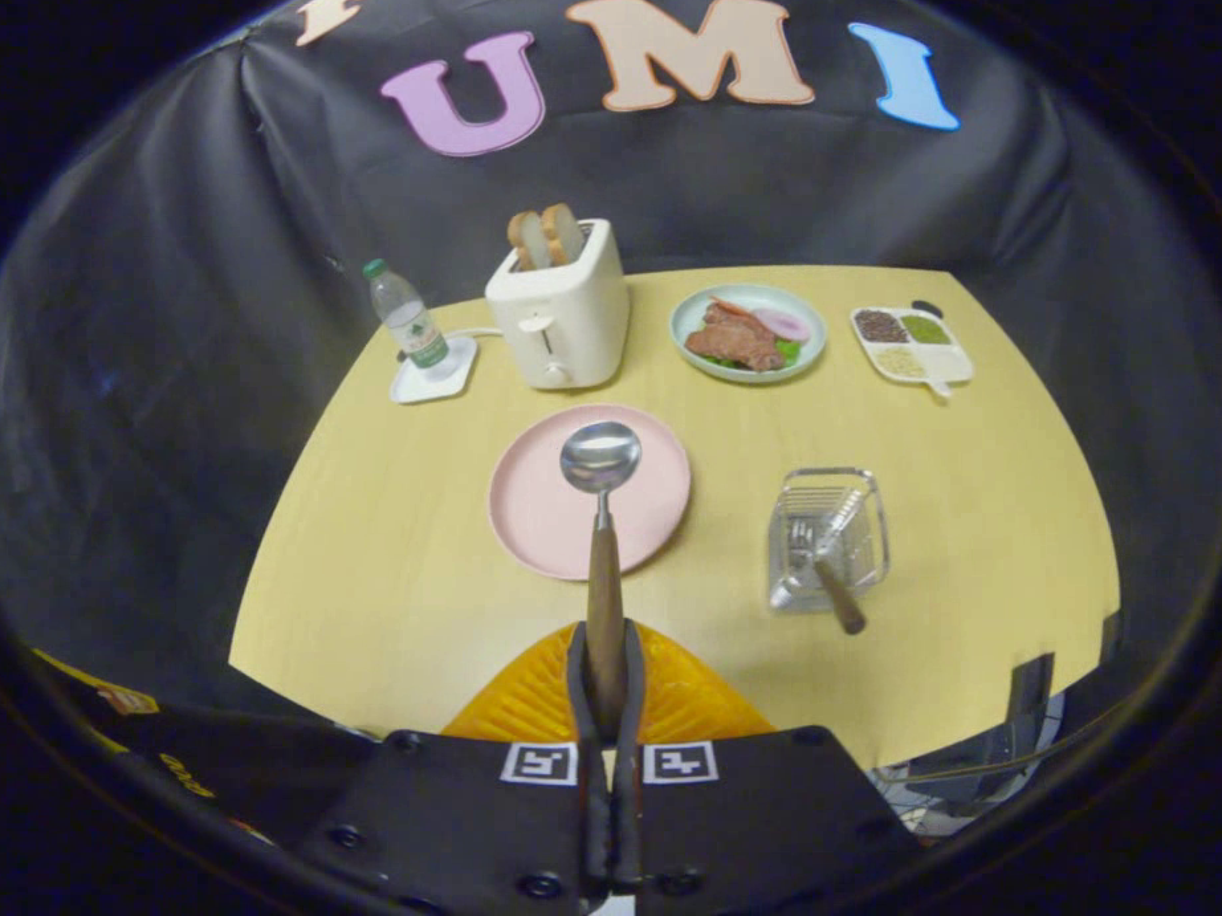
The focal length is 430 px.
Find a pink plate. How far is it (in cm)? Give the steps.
Pixel: (538, 509)
Endpoints: (489, 492), (688, 492)
Span in the image = 688 - 489 = 199 px
True span ≈ 20.7 cm
Depth = focal length · true span / span in the image = 430 · 20.7 / 199 = 44.7 cm
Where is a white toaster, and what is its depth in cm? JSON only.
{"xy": [562, 304], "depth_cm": 42.2}
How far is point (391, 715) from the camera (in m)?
0.32
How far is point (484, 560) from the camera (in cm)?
42.4
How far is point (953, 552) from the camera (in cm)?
32.0
